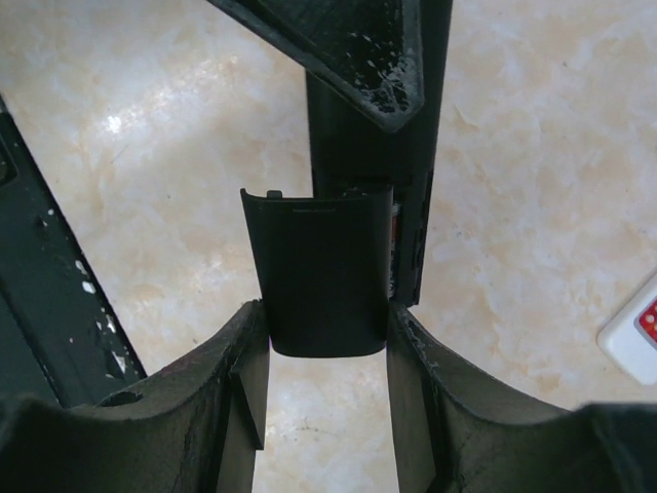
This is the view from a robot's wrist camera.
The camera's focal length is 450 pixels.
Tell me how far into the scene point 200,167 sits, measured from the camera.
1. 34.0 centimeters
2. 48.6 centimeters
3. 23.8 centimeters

1

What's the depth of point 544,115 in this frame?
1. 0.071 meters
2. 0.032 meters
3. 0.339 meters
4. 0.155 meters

3

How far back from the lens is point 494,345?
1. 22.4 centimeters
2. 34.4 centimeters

2

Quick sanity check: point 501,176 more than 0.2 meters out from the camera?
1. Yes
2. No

1

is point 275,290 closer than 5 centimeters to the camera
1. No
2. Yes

1

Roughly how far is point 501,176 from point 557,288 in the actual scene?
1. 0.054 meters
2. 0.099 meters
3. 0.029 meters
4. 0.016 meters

2

